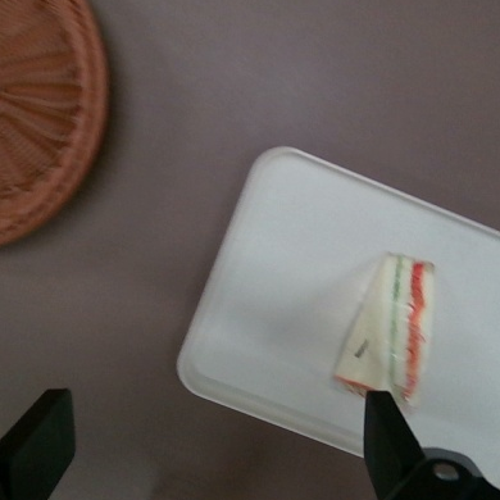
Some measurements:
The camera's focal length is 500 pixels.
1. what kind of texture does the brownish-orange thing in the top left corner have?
it has a woven, wicker-like texture.
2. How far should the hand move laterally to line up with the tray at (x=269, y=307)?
Right: 24 millimeters
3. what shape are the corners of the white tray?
the tray's corners are rounded.
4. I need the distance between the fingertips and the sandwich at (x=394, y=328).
Approx. 366 millimeters
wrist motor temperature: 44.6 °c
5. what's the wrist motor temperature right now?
the wrist motor is at 44.6 °c.
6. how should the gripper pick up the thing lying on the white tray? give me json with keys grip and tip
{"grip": "gentle", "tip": "close slowly on its sides and don't squeeze hard, since it could squash"}
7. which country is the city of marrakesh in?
morocco
